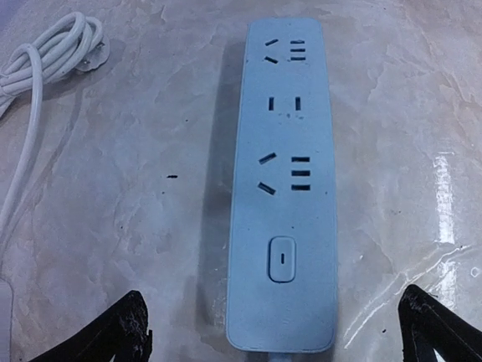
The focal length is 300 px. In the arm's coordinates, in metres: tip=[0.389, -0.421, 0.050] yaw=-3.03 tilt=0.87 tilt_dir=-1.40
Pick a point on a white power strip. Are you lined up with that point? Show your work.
White power strip: pixel (281, 297)
Going straight down, the gripper lands at: (274, 305)
Offset right in the image ≈ 0.002 m
Offset up in the image ≈ 0.004 m
Image right, in the arm's axes = (cos(yaw), sin(yaw)) = (cos(-3.03), sin(-3.03)) = (-0.994, -0.111)
Image up, in the arm's axes = (-sin(yaw), cos(yaw)) = (0.111, -0.994)
Move = offset right × image right + offset up × image up = 0.002 × (-0.994, -0.111) + 0.004 × (0.111, -0.994) = (-0.002, -0.004) m
New position = tip + move = (0.389, -0.421) + (-0.002, -0.004) = (0.387, -0.425) m
Length of the move = √((-0.002)² + (-0.004)²) = 0.004 m
Lined up (within 0.02 m)? 0.004 < 0.02, so yes
